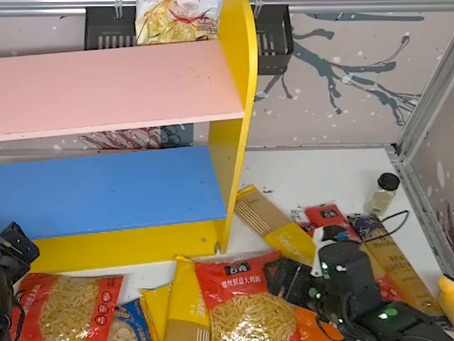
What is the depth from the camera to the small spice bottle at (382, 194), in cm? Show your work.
Real size ≈ 10.5 cm
Edge pixels: (371, 215), (394, 174)
Size in pixels = √((394 − 371)² + (215 − 174)²) = 47 px
Focal length ≈ 470 px
Distance = focal length × real size ÷ size in pixels = 470 × 10.5 ÷ 47 = 105.0 cm
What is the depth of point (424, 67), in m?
1.09
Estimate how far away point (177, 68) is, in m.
0.80
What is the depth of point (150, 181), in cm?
97.5
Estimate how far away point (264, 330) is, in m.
0.86
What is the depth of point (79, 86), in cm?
76.8
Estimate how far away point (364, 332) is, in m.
0.61
